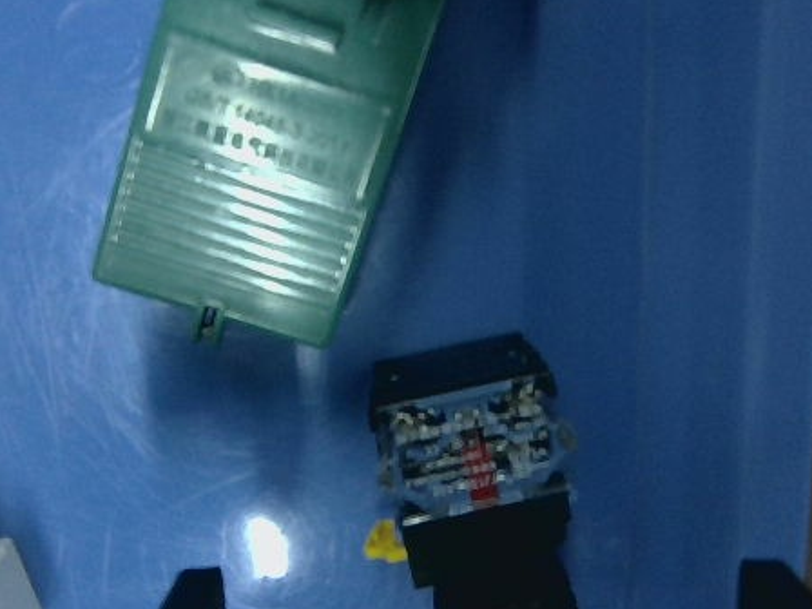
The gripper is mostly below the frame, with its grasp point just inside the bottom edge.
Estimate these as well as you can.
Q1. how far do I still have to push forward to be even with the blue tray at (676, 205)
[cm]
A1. 1.7 centimeters

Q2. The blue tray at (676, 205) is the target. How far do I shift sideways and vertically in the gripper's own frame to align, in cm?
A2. 4.2 centimeters to the right, 7.2 centimeters up

